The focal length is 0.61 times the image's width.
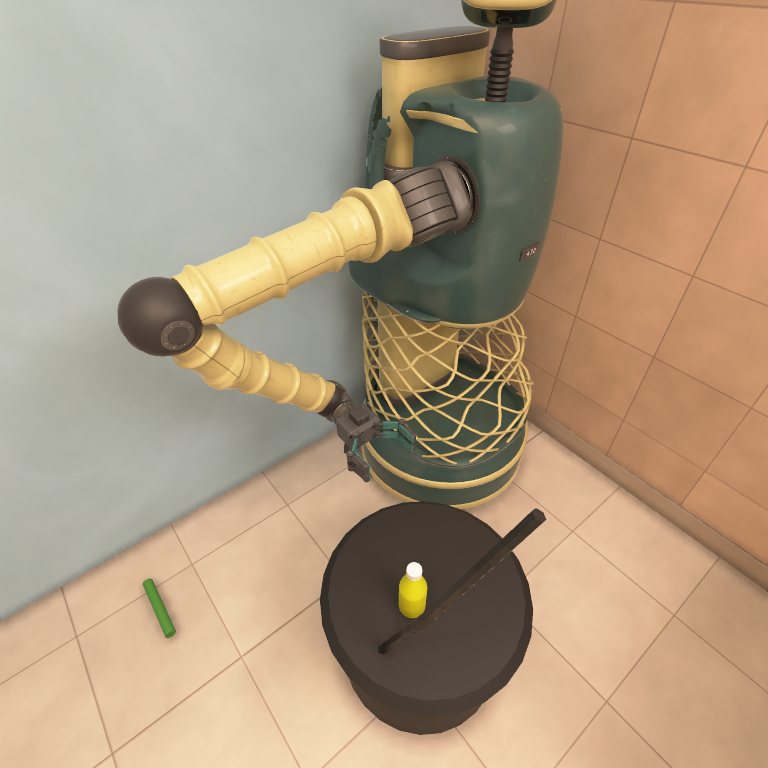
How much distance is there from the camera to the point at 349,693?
116.8 cm

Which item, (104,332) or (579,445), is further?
(579,445)

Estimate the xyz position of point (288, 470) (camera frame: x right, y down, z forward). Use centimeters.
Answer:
(-33.1, 30.0, 166.2)

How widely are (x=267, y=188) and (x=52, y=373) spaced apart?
62.8cm

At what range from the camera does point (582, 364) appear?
59.56 inches

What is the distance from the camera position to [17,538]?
3.931 ft

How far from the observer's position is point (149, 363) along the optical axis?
3.843 ft

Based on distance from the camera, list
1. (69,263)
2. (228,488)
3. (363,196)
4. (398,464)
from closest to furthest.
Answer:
1. (363,196)
2. (69,263)
3. (398,464)
4. (228,488)

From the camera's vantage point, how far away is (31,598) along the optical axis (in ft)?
4.344

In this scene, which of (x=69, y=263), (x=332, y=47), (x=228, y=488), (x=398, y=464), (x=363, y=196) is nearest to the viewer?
(x=363, y=196)

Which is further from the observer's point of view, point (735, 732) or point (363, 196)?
point (735, 732)

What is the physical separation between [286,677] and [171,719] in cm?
27.3

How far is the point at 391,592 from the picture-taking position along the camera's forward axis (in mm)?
1028

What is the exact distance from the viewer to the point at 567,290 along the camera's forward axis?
1.437 metres

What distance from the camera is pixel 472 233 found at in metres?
0.991

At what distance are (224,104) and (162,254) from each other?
0.335m

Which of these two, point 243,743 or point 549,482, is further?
point 549,482

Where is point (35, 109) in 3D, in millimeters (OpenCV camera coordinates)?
(-578, -455, 796)

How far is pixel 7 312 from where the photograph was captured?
925 mm

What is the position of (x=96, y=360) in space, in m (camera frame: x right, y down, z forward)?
(-0.650, -0.053, 1.085)

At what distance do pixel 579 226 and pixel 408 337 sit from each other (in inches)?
22.52

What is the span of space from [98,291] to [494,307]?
867mm

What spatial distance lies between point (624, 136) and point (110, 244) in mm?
1169
